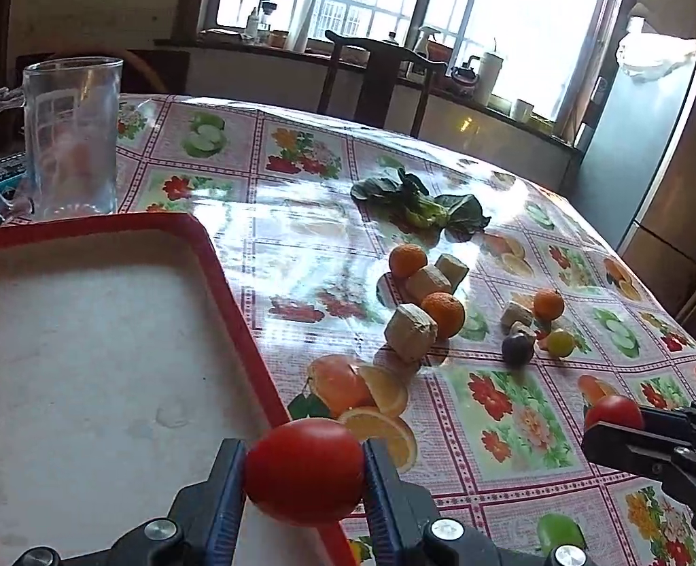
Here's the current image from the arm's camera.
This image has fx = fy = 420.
If I drew a straight line from point [211, 303] to point [130, 526], how long would it be, in metres?
0.157
Pick the nearer of point [130, 526] and point [326, 443].
point [326, 443]
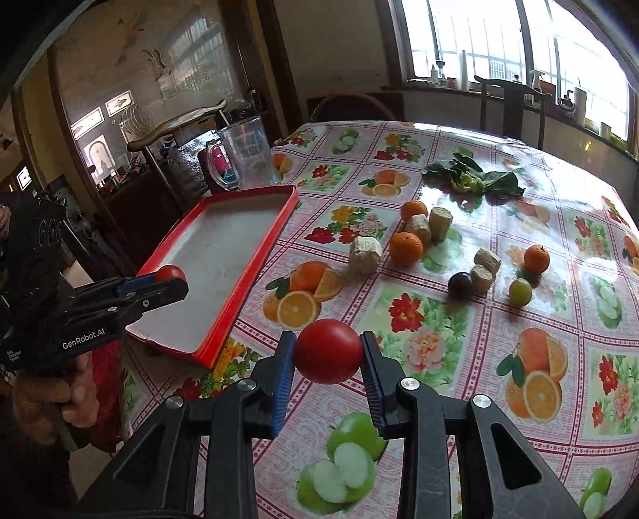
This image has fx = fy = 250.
If I drew a straight line from point [193, 189] to point [402, 439], how long would it be, in metres?
0.906
Pick the nearer of point [147, 237] and point [229, 332].
point [229, 332]
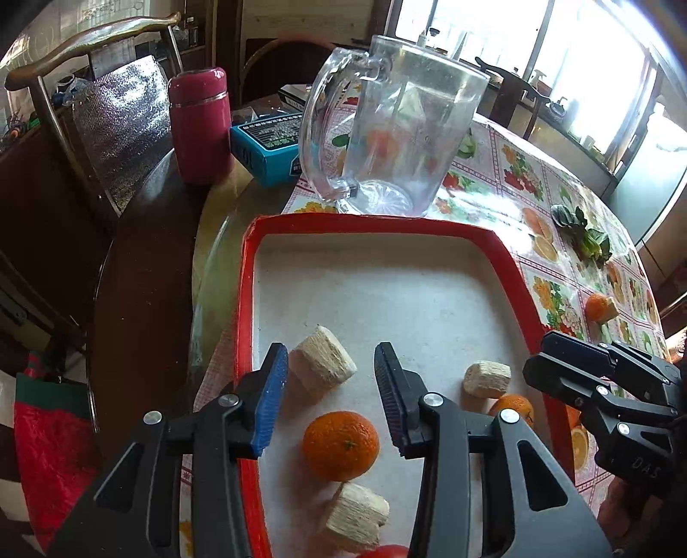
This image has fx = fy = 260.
If I drew a straight line from point [490, 173] to point [299, 270], how long would it be, in metres?
0.309
Pick the nearer of point [232, 449] and point [472, 142].
point [232, 449]
